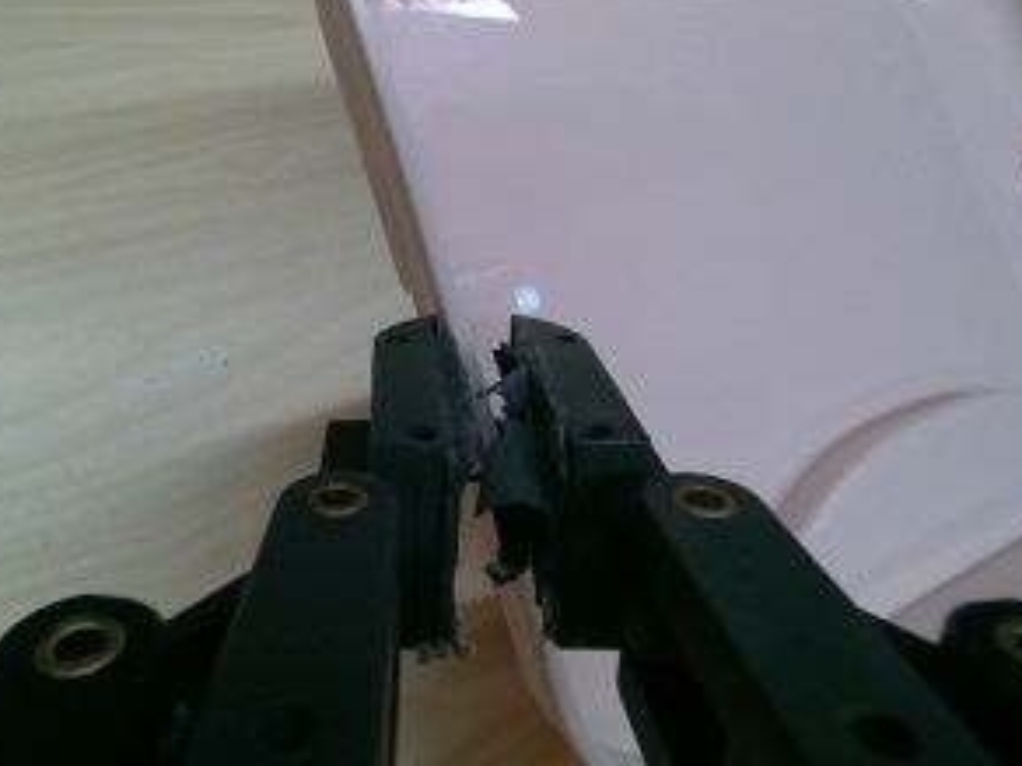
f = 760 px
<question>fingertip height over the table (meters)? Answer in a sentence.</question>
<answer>To bring its tips level with the table, the hand must descend 0.127 metres.</answer>
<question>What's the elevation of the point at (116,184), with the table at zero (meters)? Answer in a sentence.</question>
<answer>Relative to the table, the height of the point at (116,184) is 0.000 metres.</answer>
